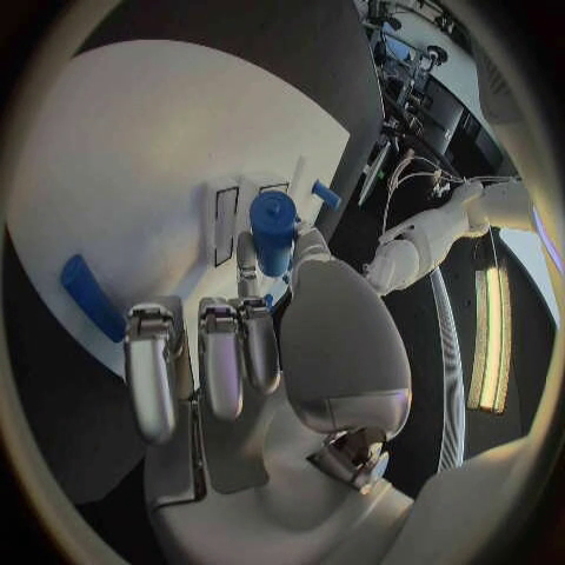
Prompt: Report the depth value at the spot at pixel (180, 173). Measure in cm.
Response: The distance from the camera to the spot at pixel (180, 173) is 7.2 centimetres.

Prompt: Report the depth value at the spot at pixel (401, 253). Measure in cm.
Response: The distance from the camera to the spot at pixel (401, 253) is 27.0 centimetres.

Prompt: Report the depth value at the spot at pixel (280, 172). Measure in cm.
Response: The distance from the camera to the spot at pixel (280, 172) is 14.3 centimetres.

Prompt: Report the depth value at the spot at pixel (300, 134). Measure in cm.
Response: The distance from the camera to the spot at pixel (300, 134) is 13.3 centimetres.

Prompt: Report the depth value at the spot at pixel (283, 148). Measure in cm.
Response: The distance from the camera to the spot at pixel (283, 148) is 12.7 centimetres.

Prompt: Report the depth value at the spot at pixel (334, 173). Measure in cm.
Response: The distance from the camera to the spot at pixel (334, 173) is 26.8 centimetres.

